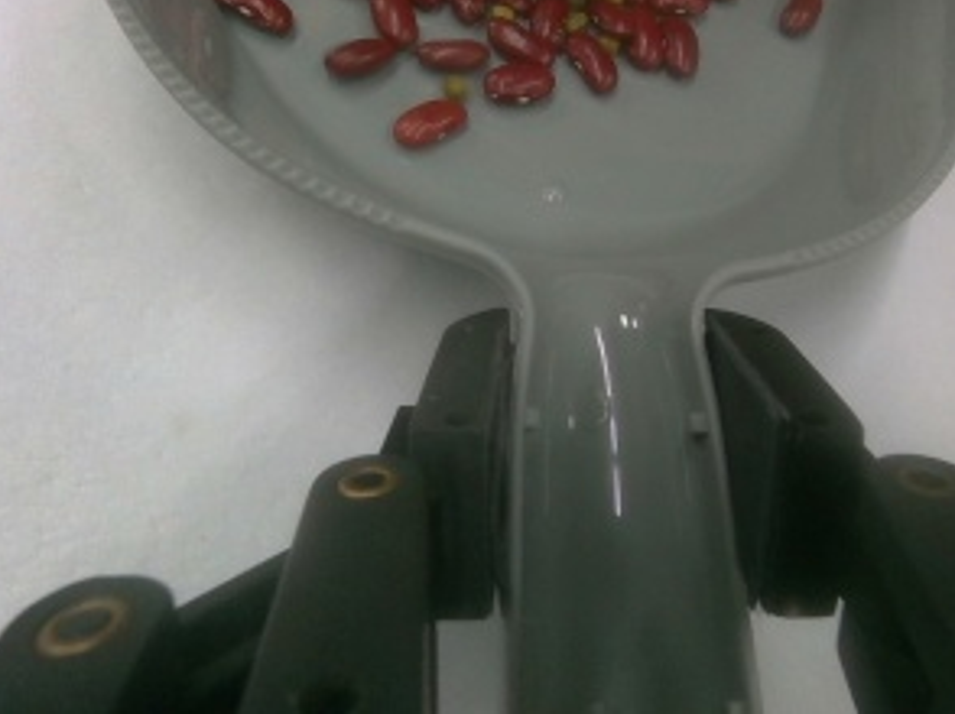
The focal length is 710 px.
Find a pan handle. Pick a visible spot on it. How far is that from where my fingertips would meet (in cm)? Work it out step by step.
Where the fingertips would meet: pixel (599, 371), depth ≈ 11.4 cm
Pan handle: pixel (628, 615), depth ≈ 7.6 cm
Forward = object depth − fingertip depth = 7.6 − 11.4 = -3.8 cm
Right of the fingertips ≈ 0.0 cm
Down from the fingertips ≈ 2.4 cm
Straight-line distance = √(forward² + right² + down²) = √((-3.8)² + 0.0² + 2.4²) = 4.5 cm
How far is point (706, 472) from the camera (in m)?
0.08
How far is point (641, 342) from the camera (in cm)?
9.3
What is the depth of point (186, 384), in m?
0.12
